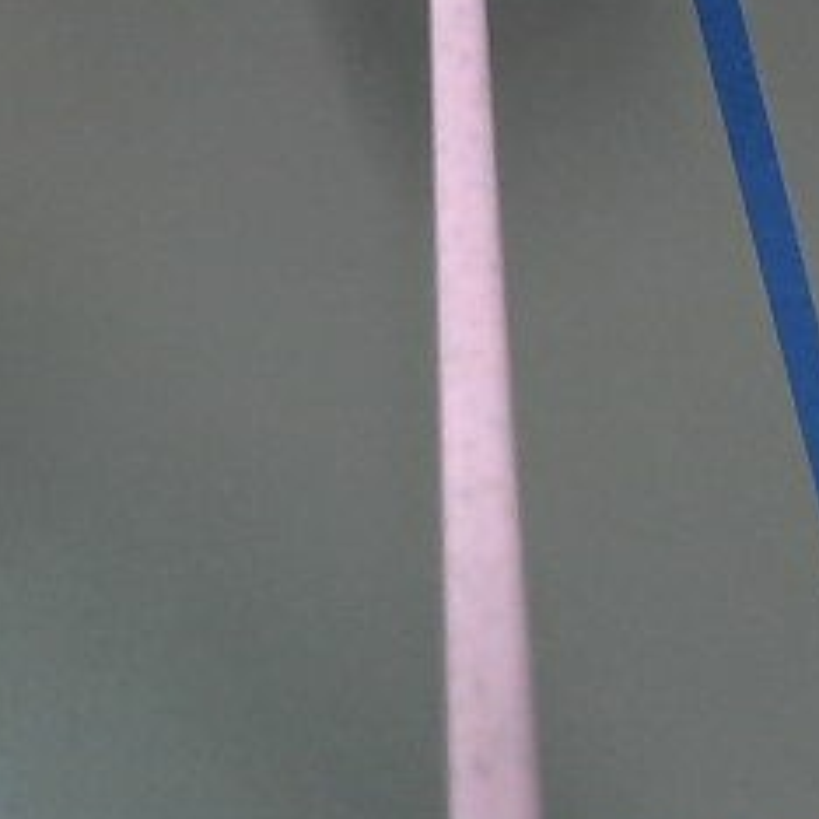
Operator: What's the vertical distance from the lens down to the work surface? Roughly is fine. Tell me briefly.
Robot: The lens's height over the work surface is 38 cm.
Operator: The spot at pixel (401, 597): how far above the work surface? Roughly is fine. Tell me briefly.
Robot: The spot at pixel (401, 597) is 0 cm above the work surface.
